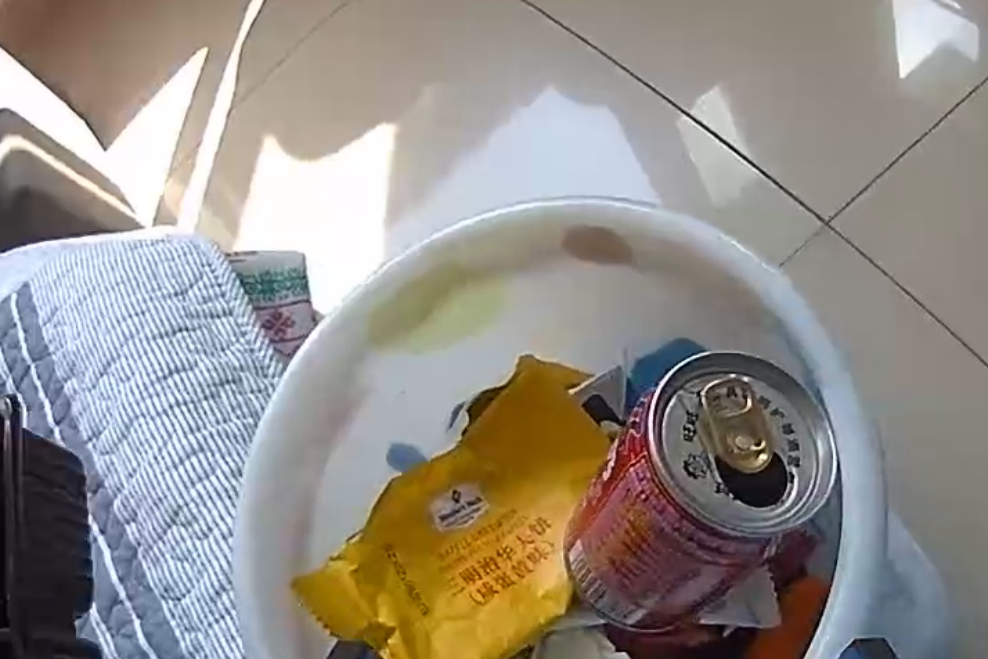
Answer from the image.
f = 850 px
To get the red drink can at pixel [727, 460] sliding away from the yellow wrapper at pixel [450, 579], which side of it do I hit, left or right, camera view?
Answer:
Left.
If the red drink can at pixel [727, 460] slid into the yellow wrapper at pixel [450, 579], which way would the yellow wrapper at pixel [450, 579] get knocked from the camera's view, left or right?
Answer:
Left.
